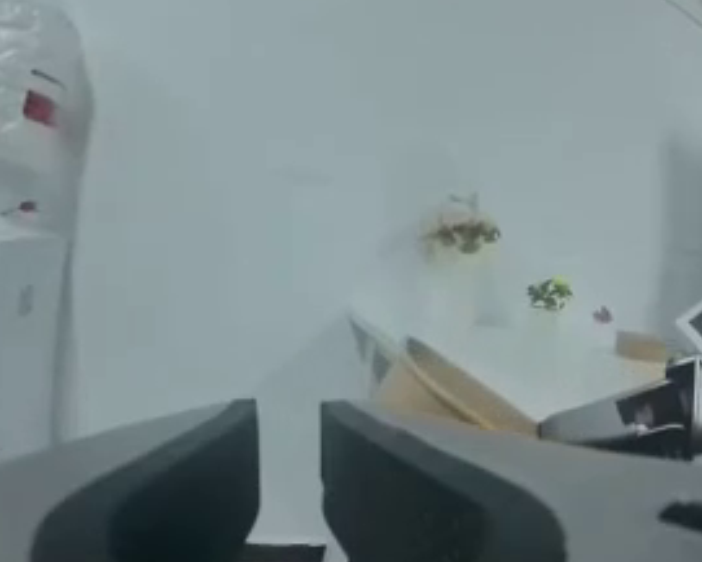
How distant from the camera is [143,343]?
0.85m

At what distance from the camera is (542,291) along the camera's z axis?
39.33 inches

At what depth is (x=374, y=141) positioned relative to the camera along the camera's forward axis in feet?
3.13

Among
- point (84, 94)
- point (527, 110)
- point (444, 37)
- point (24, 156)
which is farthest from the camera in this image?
point (527, 110)

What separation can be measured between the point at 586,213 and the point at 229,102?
3.719 ft

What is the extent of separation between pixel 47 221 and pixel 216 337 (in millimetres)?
479

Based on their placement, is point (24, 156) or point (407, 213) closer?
point (24, 156)

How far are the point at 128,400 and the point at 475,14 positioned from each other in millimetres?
1446

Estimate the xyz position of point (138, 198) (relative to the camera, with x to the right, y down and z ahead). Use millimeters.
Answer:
(-491, -183, 804)

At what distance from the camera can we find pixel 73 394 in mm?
808

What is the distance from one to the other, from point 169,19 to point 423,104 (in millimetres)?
708

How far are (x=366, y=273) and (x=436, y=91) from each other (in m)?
0.53

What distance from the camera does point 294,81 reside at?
0.88 m

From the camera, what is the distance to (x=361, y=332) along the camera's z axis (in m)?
1.00

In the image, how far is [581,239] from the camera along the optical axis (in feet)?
3.88

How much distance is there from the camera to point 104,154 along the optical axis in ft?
2.52

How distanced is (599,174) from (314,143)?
3.171ft

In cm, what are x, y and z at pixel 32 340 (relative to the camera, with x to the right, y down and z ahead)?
(-65.3, 15.2, 66.2)

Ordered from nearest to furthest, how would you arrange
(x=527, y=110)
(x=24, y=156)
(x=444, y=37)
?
1. (x=24, y=156)
2. (x=444, y=37)
3. (x=527, y=110)

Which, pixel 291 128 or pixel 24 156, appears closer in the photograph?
pixel 24 156

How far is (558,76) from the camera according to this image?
1.11 meters

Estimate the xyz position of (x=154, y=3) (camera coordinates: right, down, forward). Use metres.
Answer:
(-0.486, -0.695, 0.746)

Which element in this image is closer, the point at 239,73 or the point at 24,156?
the point at 24,156
